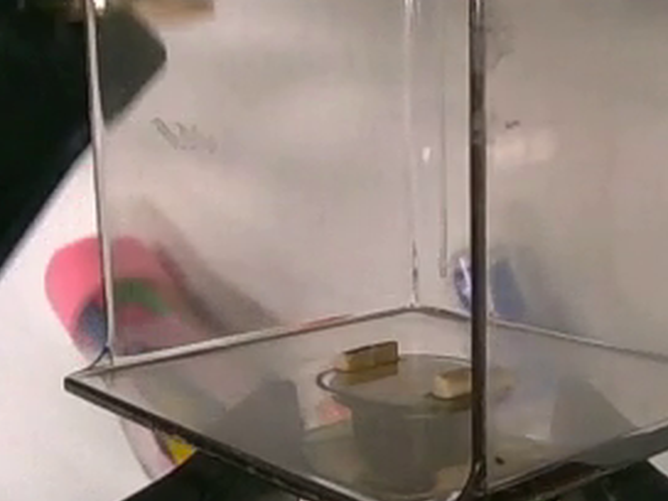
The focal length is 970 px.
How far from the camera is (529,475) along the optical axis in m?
0.099

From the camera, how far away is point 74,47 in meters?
0.183

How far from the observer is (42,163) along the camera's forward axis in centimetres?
19.1

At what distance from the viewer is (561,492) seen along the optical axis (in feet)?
0.317

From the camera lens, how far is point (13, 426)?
0.536 m

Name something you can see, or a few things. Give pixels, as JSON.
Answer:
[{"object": "clear drawer", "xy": [445, 106]}]

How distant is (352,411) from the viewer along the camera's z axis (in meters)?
0.126

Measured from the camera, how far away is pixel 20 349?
520 mm
